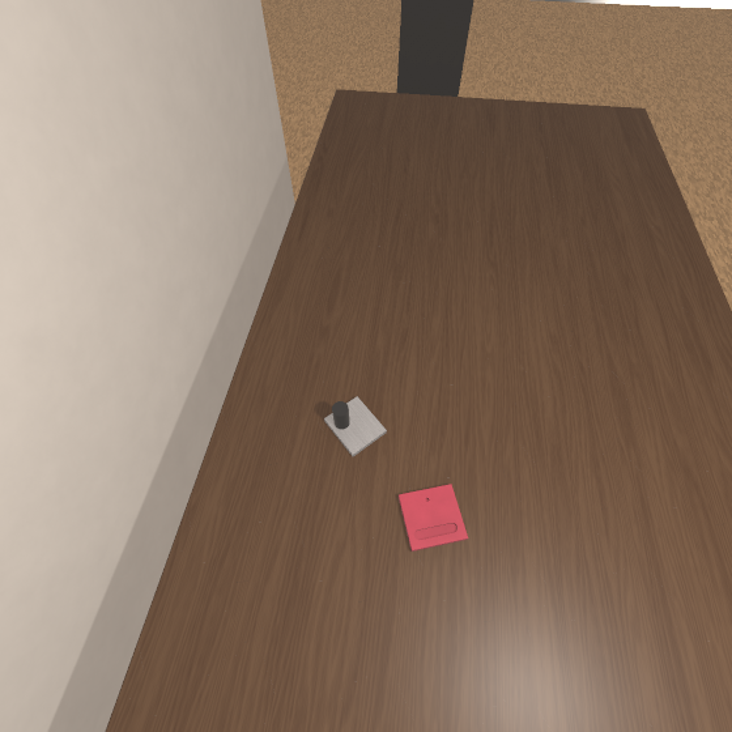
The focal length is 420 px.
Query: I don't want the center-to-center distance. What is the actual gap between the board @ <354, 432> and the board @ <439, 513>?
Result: Around 8 centimeters.
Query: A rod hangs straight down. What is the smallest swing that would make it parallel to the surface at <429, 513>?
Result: Around 90 degrees.
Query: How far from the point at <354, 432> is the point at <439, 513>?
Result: Around 16 centimeters.
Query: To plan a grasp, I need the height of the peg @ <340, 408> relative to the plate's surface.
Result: Around 4 centimeters.
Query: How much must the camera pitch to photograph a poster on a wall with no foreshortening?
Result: Around 57 degrees.
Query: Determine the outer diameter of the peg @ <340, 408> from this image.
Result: Around 2 centimeters.
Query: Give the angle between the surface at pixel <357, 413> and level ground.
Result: Around 1 degree.
